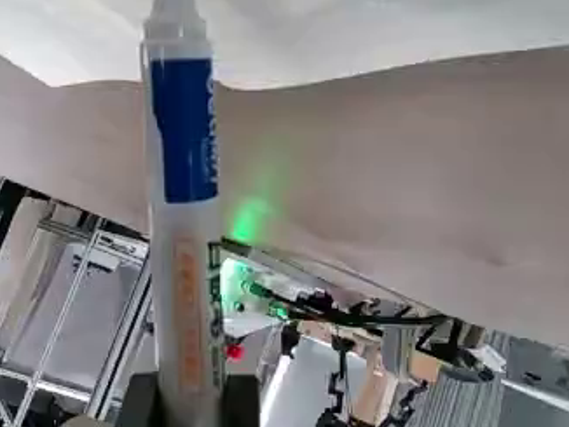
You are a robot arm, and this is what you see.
Report the depth value at the spot at pixel (562, 328). (Unit: cm) 53.5 centimeters
Is it the spot at pixel (561, 305) or the spot at pixel (517, 166) that's closer to the camera? the spot at pixel (517, 166)
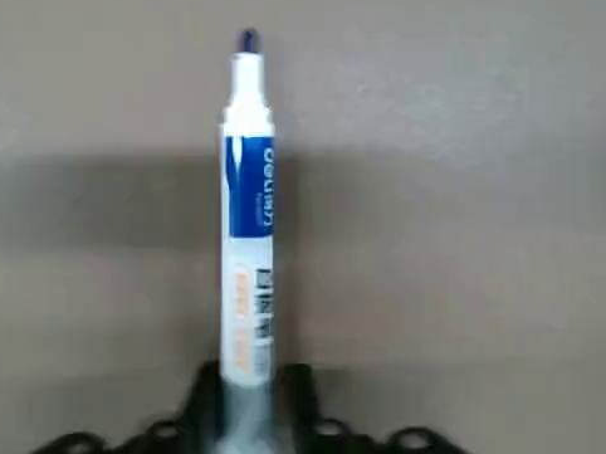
Report the depth value at the spot at pixel (419, 386). (Unit: cm) 15.5 centimeters
